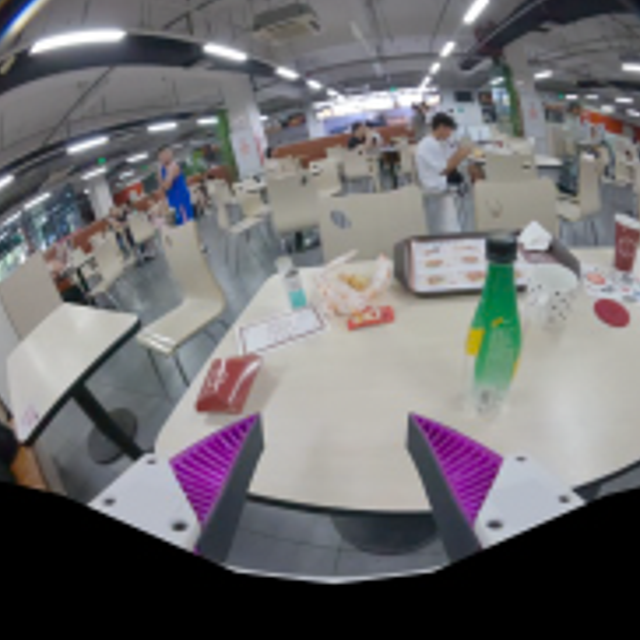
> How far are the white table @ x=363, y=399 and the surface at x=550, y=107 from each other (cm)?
Looks like 768.1 centimeters.
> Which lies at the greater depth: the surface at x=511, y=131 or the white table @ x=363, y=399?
My answer is the surface at x=511, y=131.
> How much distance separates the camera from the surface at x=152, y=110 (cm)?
The surface at x=152, y=110 sits about 499.5 centimeters away.
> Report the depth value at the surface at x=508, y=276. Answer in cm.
Maybe 21.7 centimeters.
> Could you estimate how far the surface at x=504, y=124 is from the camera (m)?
It's roughly 4.843 meters from the lens.
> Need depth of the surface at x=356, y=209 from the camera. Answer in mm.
Maybe 910 millimeters.
